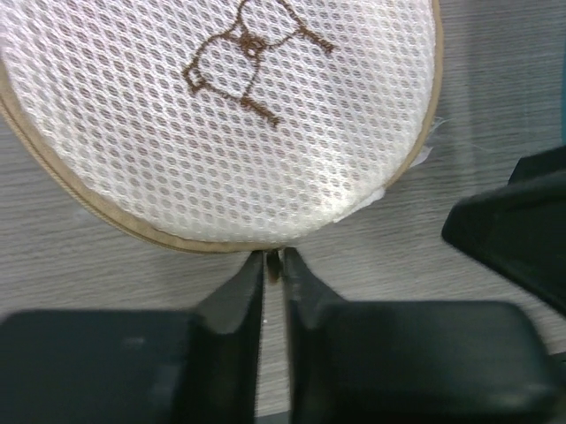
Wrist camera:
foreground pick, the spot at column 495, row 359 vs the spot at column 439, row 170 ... the spot at column 495, row 359
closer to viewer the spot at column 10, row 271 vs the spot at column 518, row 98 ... the spot at column 10, row 271
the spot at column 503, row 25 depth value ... 22.4 cm
